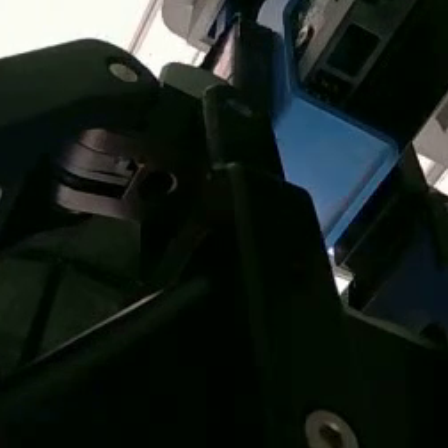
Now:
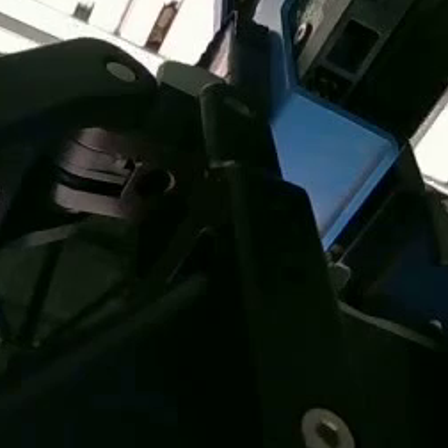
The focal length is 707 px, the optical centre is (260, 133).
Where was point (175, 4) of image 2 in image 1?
hidden
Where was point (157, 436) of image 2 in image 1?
on the gripper
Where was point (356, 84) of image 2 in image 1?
moved
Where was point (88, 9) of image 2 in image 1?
hidden
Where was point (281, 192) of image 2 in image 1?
on the gripper
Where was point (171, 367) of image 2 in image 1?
on the gripper
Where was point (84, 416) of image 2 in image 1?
on the gripper
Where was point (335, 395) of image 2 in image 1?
on the gripper
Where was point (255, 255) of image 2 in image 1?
on the gripper
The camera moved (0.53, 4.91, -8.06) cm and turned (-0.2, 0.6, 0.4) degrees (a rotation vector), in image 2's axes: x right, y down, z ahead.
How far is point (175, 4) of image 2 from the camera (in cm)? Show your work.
Same point in image 1: hidden, so can't triangulate
Depth ≈ 36.8 cm
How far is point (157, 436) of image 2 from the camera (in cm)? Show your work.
Same point in image 1: it moves with the camera, so can't triangulate
Depth ≈ 6.7 cm
